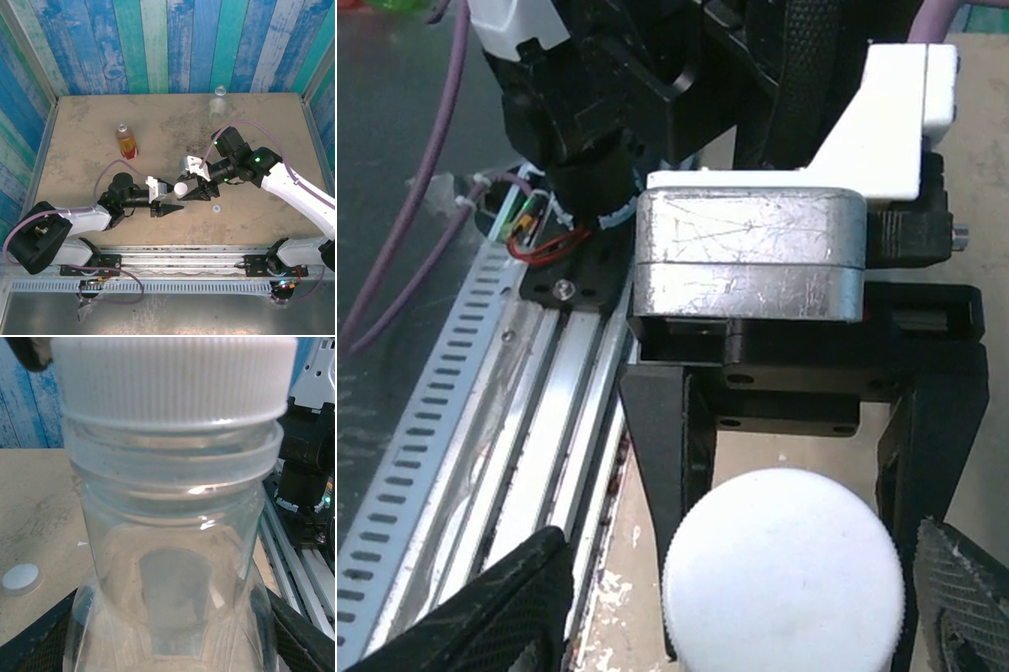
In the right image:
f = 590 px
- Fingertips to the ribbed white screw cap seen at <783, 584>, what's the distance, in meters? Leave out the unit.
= 0.008
